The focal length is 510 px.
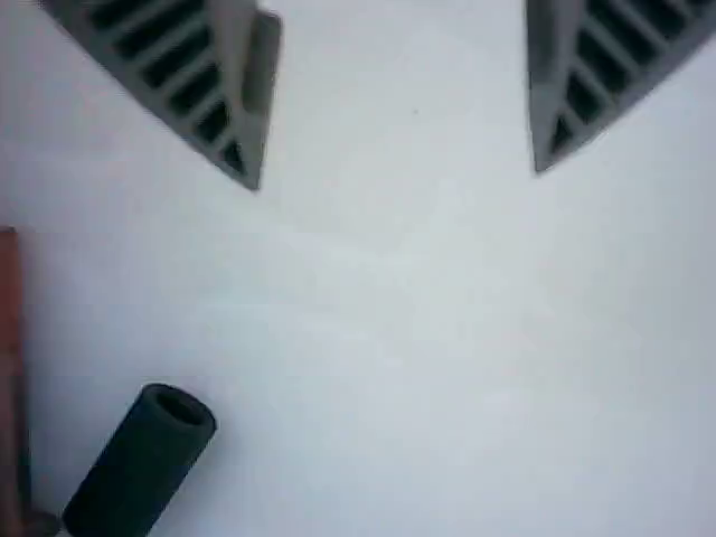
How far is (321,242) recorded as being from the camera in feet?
0.747

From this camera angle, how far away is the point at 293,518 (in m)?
0.214

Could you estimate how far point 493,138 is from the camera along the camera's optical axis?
0.239 metres

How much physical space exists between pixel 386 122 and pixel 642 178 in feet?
0.410

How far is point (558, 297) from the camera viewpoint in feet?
0.767

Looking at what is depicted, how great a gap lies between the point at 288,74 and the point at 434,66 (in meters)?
0.069

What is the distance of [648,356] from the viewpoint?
0.767 ft

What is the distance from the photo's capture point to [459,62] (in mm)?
242

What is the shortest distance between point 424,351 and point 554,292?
0.066 meters

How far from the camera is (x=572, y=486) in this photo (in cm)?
22.5

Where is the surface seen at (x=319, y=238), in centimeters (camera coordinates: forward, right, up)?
(22.8, -1.2, 1.0)

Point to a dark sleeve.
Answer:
(140, 463)

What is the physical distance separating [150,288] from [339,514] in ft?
0.411

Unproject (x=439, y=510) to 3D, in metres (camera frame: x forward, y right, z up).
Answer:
(0.219, 0.040, -0.107)

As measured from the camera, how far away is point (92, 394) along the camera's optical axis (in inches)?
8.41
